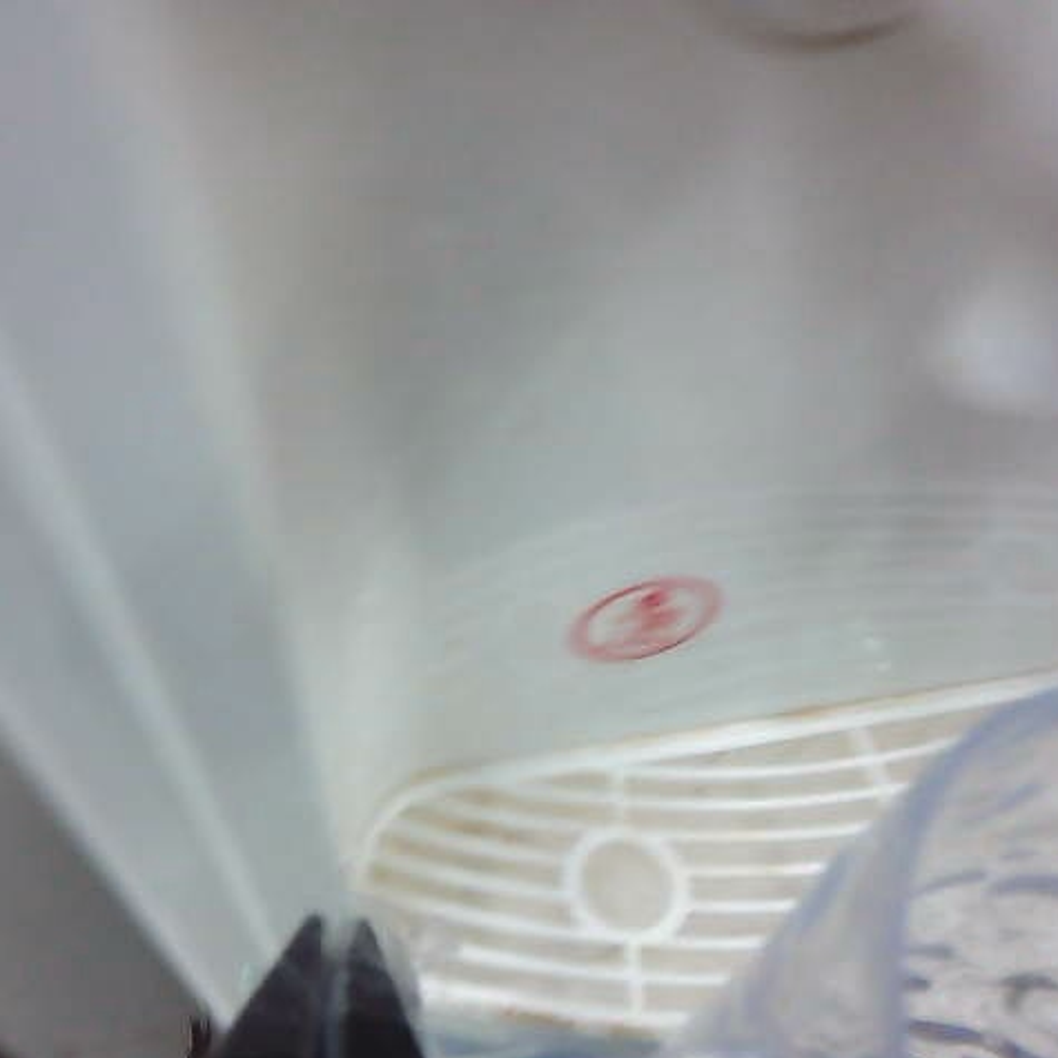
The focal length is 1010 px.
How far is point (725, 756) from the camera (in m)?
0.23
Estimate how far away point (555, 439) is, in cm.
13.9
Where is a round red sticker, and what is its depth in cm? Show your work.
Position in the image: (649, 618)
Endpoints: (571, 643), (719, 594)
Size in the image = sqrt((719 - 571)^2 + (643 - 594)^2) = 156 px
Actual size: about 2.7 cm
Depth = focal length * actual size / size in the image = 1010 * 2.7 / 156 = 17.5 cm
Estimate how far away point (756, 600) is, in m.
0.18
